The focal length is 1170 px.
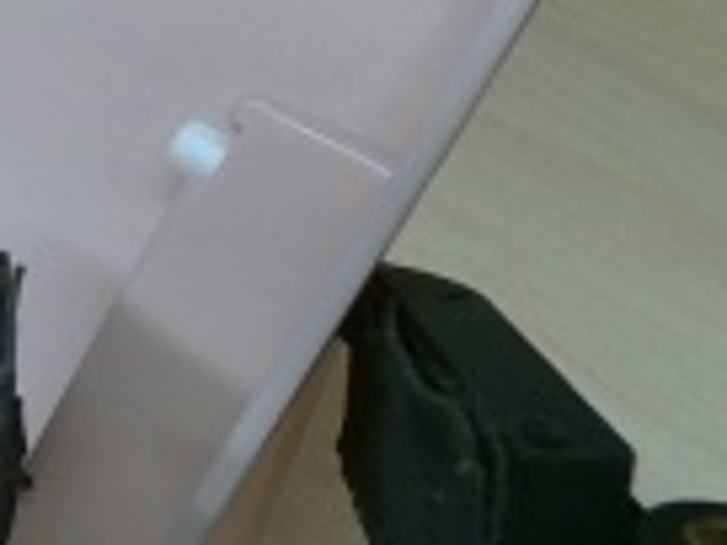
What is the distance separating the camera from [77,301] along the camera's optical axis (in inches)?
5.24

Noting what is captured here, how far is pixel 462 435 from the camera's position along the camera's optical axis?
0.081m

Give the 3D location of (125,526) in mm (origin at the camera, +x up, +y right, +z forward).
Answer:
(-22, -20, 97)

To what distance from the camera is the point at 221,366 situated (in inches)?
3.97

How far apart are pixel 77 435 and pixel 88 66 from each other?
5.8 centimetres

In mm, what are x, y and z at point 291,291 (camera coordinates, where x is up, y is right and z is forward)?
(-2, -6, 102)

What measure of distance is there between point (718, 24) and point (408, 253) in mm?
81

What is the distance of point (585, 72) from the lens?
0.851ft

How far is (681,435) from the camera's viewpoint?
0.749 ft

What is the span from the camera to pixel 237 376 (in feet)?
0.328

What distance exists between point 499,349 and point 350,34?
5.4cm

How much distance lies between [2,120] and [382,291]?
67 mm

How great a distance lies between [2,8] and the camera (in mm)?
148

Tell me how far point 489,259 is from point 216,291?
14.4 centimetres

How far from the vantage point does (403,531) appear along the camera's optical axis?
0.091m

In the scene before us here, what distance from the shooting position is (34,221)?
0.138 meters

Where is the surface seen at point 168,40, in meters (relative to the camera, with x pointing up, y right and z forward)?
(0.028, -0.024, 0.140)
